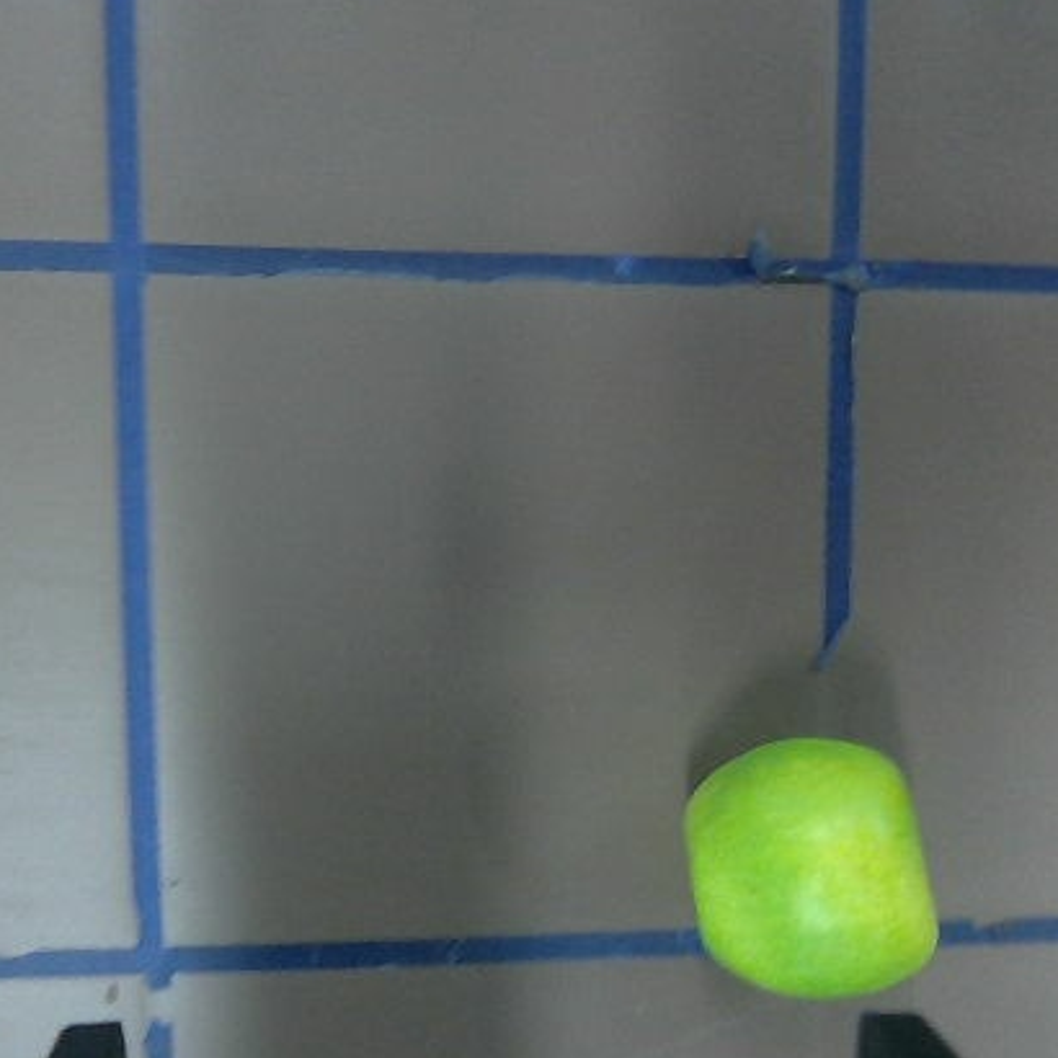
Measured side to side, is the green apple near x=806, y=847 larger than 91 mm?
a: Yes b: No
b
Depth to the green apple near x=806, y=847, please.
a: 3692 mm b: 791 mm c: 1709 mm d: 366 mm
d
